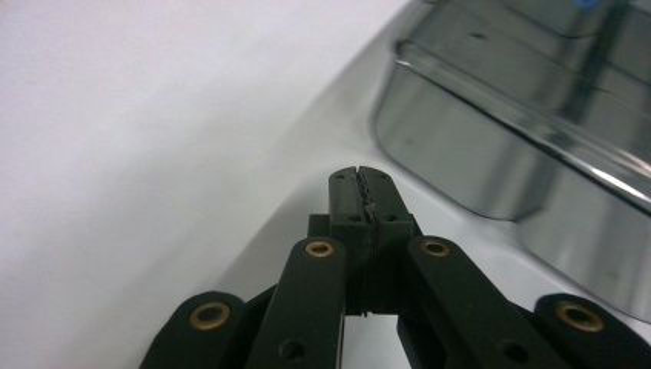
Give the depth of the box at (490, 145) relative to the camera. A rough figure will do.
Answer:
150 millimetres
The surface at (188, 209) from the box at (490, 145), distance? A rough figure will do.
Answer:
129 millimetres
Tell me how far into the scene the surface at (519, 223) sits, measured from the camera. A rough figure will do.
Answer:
127 millimetres
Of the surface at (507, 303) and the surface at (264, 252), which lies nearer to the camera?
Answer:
the surface at (507, 303)
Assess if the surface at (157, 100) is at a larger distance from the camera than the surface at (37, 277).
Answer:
yes
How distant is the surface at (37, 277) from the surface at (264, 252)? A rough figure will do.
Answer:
68 millimetres
